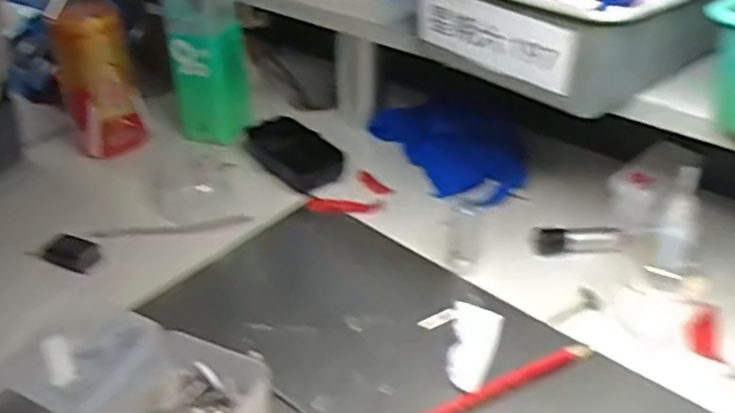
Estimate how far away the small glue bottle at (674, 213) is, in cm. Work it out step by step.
Edges: (685, 165), (673, 271)
Real size ≈ 6.9 cm
Apparent size = √((685 - 673)² + (271 - 165)²) = 107 px
Focal length ≈ 660 px
Depth = focal length × real size / apparent size = 660 × 6.9 / 107 = 42.6 cm
